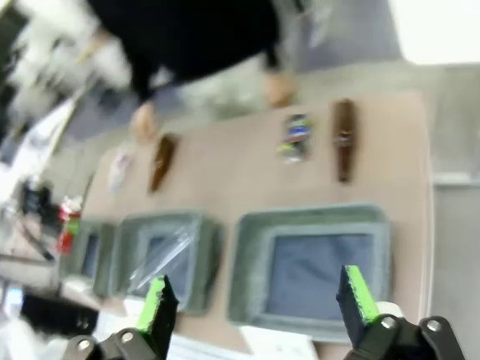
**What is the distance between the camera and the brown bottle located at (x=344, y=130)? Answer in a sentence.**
Relative to the camera, the brown bottle located at (x=344, y=130) sits at a depth of 599 millimetres.

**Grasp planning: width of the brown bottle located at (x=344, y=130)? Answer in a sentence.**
A grasp on the brown bottle located at (x=344, y=130) requires a jaw opening of about 48 millimetres.

